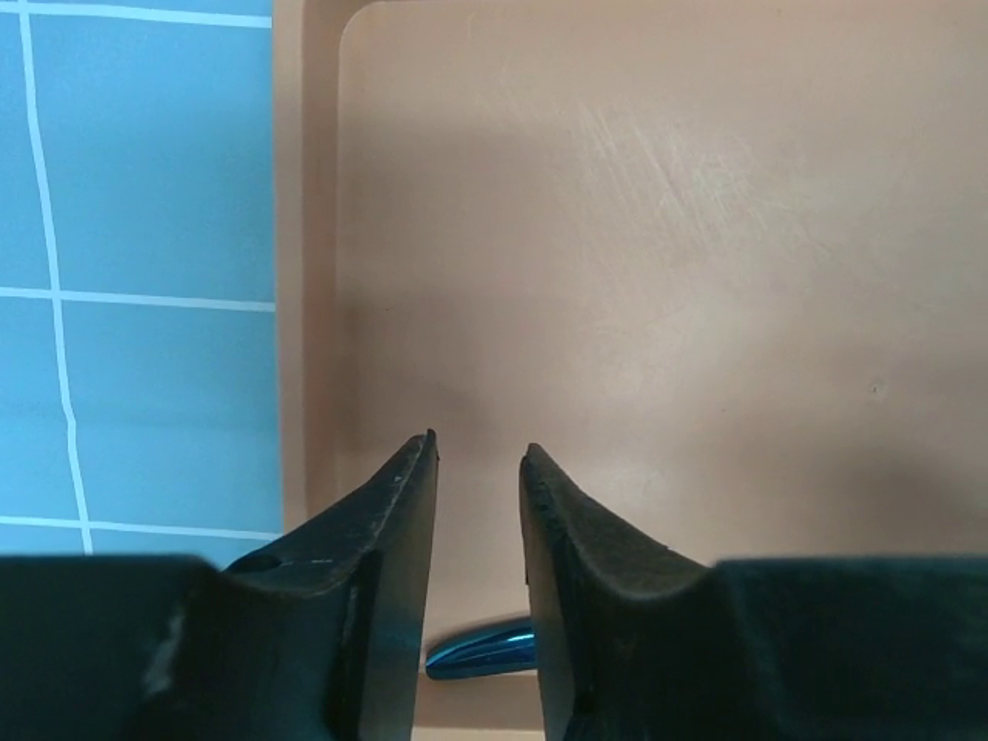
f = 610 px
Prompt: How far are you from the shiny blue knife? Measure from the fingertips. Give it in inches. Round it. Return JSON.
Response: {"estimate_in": 3}

